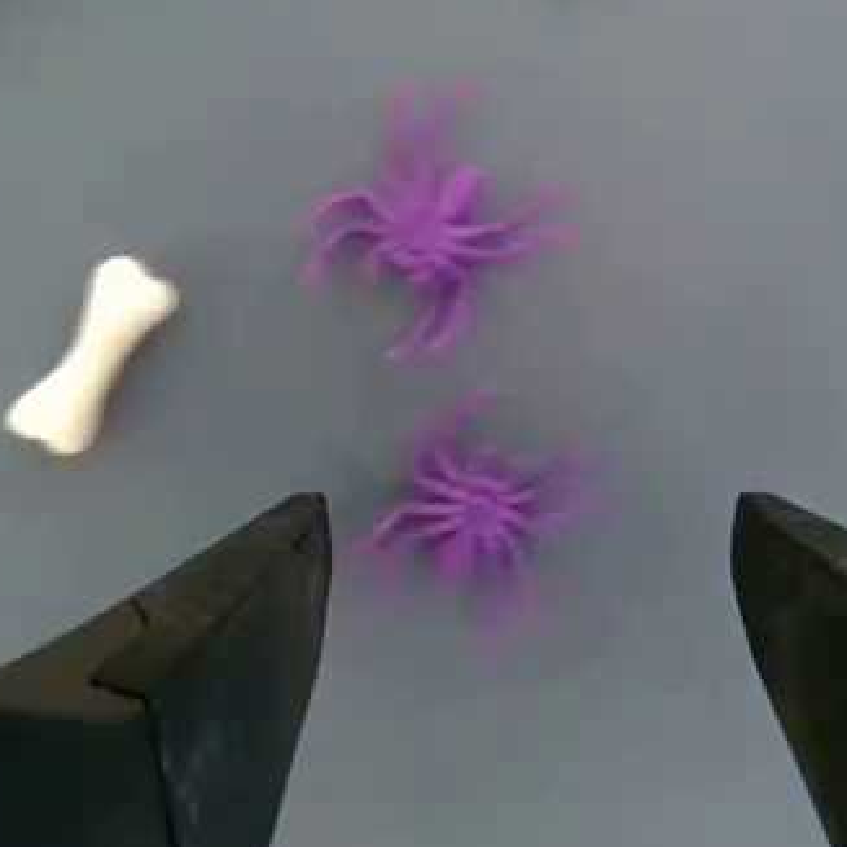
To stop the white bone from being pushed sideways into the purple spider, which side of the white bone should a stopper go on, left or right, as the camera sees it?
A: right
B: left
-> A
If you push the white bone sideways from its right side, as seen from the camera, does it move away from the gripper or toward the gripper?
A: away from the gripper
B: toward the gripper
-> A
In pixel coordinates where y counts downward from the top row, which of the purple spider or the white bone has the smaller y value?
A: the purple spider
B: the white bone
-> B
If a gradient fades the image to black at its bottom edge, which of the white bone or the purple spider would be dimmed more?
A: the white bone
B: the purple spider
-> B
